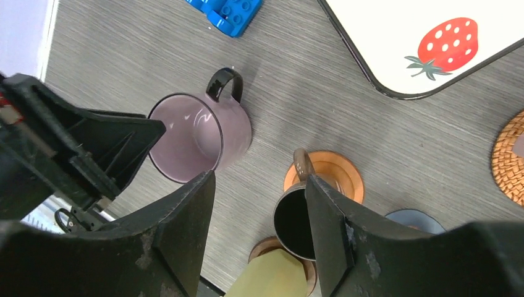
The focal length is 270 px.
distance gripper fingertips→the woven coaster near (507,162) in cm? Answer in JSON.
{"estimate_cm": 24.9}
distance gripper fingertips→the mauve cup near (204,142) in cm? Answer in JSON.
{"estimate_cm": 20.5}
